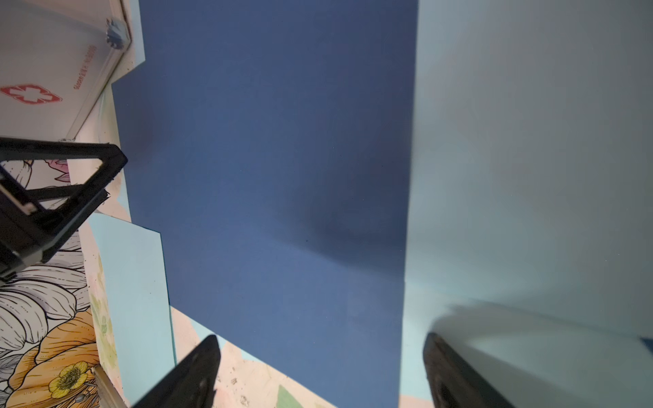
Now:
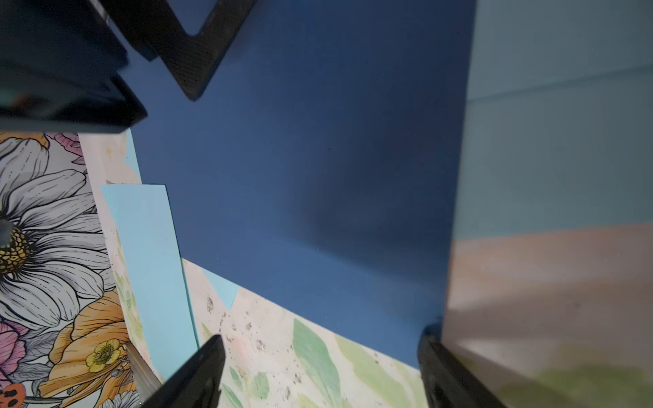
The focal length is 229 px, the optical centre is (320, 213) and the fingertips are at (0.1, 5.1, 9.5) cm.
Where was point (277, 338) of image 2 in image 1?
[261, 398]
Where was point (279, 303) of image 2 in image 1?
[265, 360]
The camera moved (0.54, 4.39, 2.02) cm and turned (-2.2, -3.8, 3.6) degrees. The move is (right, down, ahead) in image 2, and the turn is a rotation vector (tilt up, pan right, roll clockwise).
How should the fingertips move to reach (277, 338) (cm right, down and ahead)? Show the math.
Same point in image 1: (261, 398)
Lens distortion: small, but non-square pixels can throw off triangulation
Estimated depth ≈ 15.8 cm
Right of the camera ≈ -3.0 cm
Down from the camera ≈ 8.1 cm
Offset = (right, down, depth) - fingertips = (-3.0, 8.1, 15.8) - (0.1, 5.1, 9.5) = (-3.1, 3.0, 6.3) cm
Between the fingers? no
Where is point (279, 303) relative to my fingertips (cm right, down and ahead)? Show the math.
Same point in image 1: (265, 360)
Lens distortion: small, but non-square pixels can throw off triangulation
Estimated depth ≈ 14.9 cm
Right of the camera ≈ -2.7 cm
Down from the camera ≈ 5.5 cm
Offset = (right, down, depth) - fingertips = (-2.7, 5.5, 14.9) - (0.1, 5.1, 9.5) = (-2.8, 0.4, 5.4) cm
Between the fingers? no
